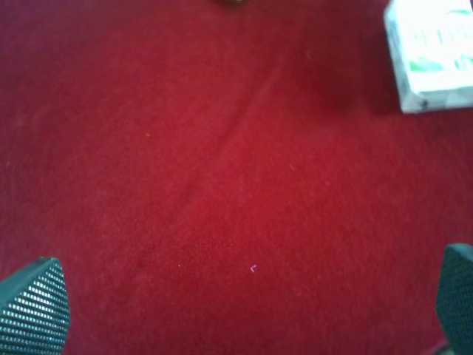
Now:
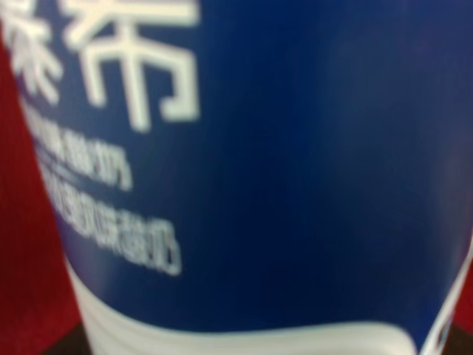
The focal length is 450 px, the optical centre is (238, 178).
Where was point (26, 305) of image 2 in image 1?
[87, 176]
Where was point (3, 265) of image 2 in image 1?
[73, 155]
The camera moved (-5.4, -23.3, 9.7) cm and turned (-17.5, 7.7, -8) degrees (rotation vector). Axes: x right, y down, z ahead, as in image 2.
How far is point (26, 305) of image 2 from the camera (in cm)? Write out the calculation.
In image 1: (87, 176)
Lens distortion: small
Corrected for the turn = (87, 176) rotated by (17.5, -7.7, 8) degrees = (17, 1)
Shift in y = 1 − 305 = -304 px
Pixels from centre = 1 − 178 = -177 px
Depth = (focal length × move down − pixels from centre × move ahead) ÷ shift = (450 × (-23.3) − (-177) × 9.7) ÷ (-304) = (-10485 − (-1716.9)) ÷ (-304) = -8768.1 ÷ (-304) = 28.8 cm
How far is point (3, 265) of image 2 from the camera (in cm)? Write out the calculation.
In image 1: (73, 155)
Lens distortion: small
Corrected for the turn = (73, 155) rotated by (17.5, -7.7, 8) degrees = (0, -27)
Shift in y = -27 − 265 = -292 px
Pixels from centre = -27 − 178 = -205 px
Depth = (focal length × move down − pixels from centre × move ahead) ÷ shift = (450 × (-23.3) − (-205) × 9.7) ÷ (-292) = (-10485 − (-1988.5)) ÷ (-292) = -8496.5 ÷ (-292) = 29.1 cm
